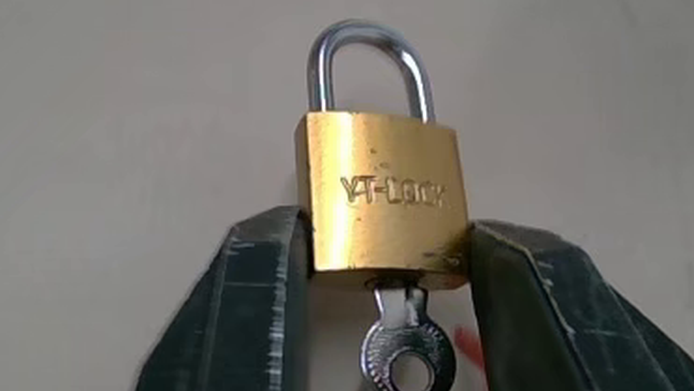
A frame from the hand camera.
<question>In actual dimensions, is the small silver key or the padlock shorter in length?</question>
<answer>The small silver key</answer>
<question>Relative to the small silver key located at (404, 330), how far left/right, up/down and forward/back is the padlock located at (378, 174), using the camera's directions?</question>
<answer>Left by 0.3 cm / up by 2.2 cm / forward by 0.4 cm</answer>
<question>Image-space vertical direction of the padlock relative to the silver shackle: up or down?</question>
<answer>Down</answer>
